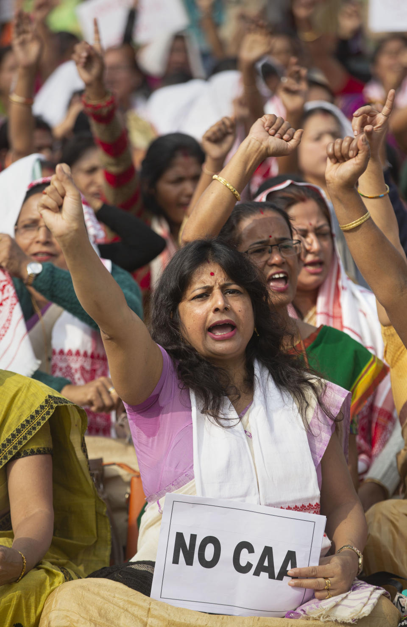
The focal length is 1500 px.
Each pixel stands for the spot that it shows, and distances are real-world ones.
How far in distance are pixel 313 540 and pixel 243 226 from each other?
2.17 metres

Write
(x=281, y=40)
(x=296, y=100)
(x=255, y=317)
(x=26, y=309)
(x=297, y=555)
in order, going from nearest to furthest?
(x=297, y=555) < (x=255, y=317) < (x=26, y=309) < (x=296, y=100) < (x=281, y=40)

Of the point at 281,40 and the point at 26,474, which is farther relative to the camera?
the point at 281,40

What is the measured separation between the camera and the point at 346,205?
498 cm

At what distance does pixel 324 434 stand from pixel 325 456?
0.11 m

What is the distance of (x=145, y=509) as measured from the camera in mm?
5020

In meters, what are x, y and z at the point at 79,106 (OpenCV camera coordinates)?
(-1.00, -1.67, 12.09)

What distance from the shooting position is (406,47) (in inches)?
528

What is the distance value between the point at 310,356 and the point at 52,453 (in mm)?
1245

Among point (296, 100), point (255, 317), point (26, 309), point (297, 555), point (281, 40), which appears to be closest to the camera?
point (297, 555)

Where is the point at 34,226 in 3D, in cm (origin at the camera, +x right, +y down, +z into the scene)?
(-87, -45, 766)

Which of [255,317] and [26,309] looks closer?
[255,317]

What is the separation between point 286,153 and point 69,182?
2.00 meters

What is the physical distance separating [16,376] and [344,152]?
1.45m

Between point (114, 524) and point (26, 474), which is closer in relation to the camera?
point (26, 474)

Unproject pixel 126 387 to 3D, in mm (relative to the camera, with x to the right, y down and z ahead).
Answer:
(-228, 219, 4473)

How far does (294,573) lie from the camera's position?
172 inches

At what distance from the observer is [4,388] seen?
5.26 meters

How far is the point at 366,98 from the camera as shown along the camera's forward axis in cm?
1331

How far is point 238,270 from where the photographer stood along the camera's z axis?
5.11 meters

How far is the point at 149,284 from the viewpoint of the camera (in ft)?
30.6

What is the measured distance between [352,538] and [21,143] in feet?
18.2

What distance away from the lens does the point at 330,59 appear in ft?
48.3
